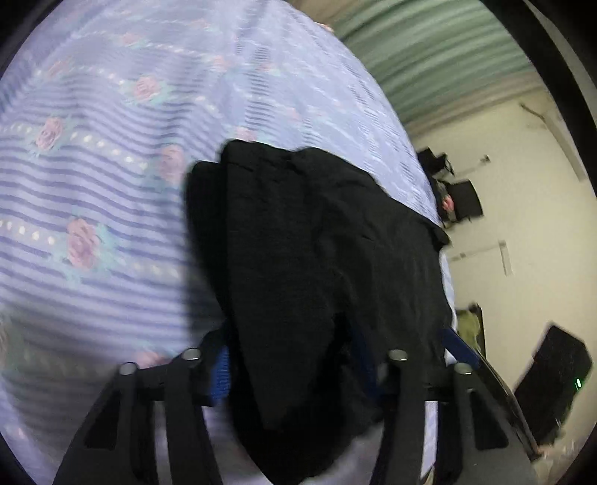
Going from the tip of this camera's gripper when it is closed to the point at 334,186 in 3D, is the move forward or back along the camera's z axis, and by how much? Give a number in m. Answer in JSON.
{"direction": "forward", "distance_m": 0.031}

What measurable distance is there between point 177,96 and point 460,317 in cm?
214.6

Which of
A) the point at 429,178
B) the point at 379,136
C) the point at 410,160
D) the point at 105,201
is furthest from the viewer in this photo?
the point at 429,178

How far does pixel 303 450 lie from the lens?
3.41 inches

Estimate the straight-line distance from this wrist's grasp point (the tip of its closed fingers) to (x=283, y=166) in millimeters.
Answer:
91

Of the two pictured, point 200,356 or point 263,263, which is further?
point 263,263

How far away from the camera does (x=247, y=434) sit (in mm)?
87

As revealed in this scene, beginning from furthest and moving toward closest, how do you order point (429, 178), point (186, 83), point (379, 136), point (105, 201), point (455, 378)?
point (429, 178), point (379, 136), point (186, 83), point (105, 201), point (455, 378)

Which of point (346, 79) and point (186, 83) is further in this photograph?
point (346, 79)

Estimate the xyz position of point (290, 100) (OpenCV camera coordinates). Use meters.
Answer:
(-0.007, -0.160, 0.202)

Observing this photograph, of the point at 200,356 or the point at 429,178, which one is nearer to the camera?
the point at 200,356

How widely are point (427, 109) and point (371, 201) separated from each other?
2520 millimetres

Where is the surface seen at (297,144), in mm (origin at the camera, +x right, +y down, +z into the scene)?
(1, -97, 189)

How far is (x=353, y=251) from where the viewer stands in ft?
0.478

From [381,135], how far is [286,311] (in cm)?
44.2

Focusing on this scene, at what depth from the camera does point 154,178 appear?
101 millimetres

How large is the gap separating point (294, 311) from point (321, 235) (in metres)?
0.054

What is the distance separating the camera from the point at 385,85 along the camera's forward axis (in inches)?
62.10

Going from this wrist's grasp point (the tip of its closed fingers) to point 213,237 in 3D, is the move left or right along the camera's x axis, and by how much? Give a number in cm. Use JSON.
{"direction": "left", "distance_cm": 4.2}

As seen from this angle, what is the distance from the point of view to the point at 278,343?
0.097 meters

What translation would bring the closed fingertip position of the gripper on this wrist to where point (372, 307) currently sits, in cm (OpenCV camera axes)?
(5.1, 0.2, 1.4)

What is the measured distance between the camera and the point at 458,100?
1.545 metres

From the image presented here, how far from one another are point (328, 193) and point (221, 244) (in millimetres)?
82

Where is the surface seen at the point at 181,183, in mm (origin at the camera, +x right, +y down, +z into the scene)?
(-64, -38, 111)

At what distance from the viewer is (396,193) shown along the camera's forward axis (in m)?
0.356

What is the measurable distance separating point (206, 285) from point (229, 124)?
114 millimetres

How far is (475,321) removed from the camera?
4.735 feet
